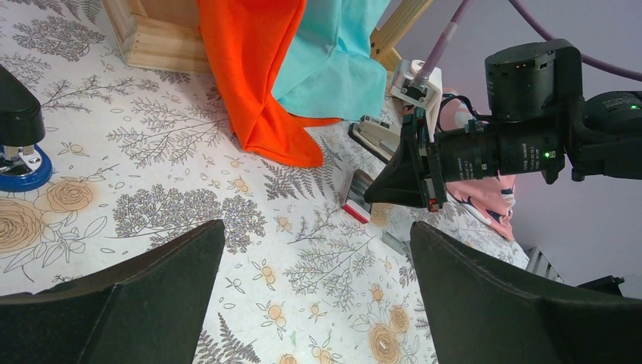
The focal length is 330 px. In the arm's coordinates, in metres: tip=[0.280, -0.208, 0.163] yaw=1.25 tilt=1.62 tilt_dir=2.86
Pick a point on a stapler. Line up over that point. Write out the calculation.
Stapler: at (25, 162)
Going straight down, the gripper lands at: (204, 327)
Gap right in the picture: about -0.151 m
Gap up in the picture: about 0.073 m
Picture right, in the arm's axes = (cos(yaw), sin(yaw)) = (cos(1.25), sin(1.25)) = (0.315, 0.949)
Picture up, in the arm's axes = (-sin(yaw), cos(yaw)) = (-0.949, 0.315)
Move = gap right * picture right + gap up * picture up = -0.151 * (0.315, 0.949) + 0.073 * (-0.949, 0.315) = (-0.117, -0.120) m
New position = tip + move = (0.280, -0.208) + (-0.117, -0.120) = (0.163, -0.328) m
Distance to move = sqrt((-0.117)^2 + (-0.120)^2) = 0.168 m
Lined up before moving (within 0.02 m)? 0.168 >= 0.02, so no
